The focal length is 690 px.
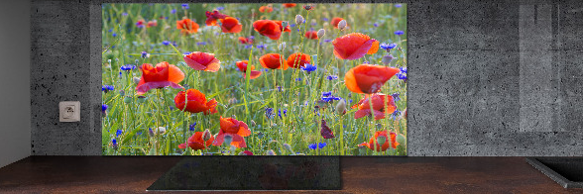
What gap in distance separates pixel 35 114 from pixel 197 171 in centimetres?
74

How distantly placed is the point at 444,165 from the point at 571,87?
22.6 inches

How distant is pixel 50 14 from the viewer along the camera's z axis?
2501mm

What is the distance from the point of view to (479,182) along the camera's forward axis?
189cm

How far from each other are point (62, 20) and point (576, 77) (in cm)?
182

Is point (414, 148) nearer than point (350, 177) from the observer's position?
No

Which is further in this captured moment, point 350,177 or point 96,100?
point 96,100

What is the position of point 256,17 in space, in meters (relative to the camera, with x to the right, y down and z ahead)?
(-0.12, -0.28, 2.47)

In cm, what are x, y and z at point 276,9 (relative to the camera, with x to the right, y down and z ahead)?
(-5, -31, 245)

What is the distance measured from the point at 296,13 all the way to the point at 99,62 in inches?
28.4

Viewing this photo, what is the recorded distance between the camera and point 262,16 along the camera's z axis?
96.9 inches

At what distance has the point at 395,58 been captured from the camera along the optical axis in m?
2.41

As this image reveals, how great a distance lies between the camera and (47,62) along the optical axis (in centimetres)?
250

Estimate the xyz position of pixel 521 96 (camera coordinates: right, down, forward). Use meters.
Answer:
(0.81, 0.00, 2.37)

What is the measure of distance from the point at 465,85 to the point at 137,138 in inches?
46.6

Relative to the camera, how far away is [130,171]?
218 centimetres

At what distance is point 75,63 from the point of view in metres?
2.50

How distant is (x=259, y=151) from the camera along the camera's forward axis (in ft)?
8.14

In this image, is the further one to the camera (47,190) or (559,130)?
(559,130)

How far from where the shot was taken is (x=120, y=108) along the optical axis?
2513mm

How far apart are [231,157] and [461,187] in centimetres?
91
